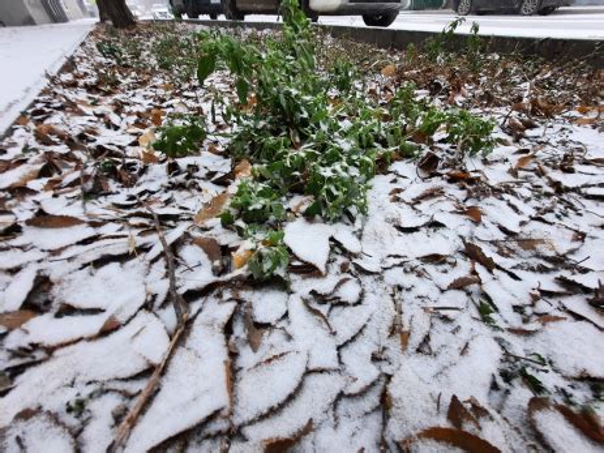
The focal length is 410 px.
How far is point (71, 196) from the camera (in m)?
1.179
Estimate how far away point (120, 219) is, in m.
1.099
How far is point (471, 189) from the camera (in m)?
1.210
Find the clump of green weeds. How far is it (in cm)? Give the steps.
Pixel: (180, 137)
Edges: (155, 148), (204, 127)
Span in the image = √((204 − 155)² + (148 − 127)²) = 53 px
True span ≈ 16.8 cm
Distance = focal length × true span ÷ span in the image = 410 × 16.8 ÷ 53 = 130.0 cm
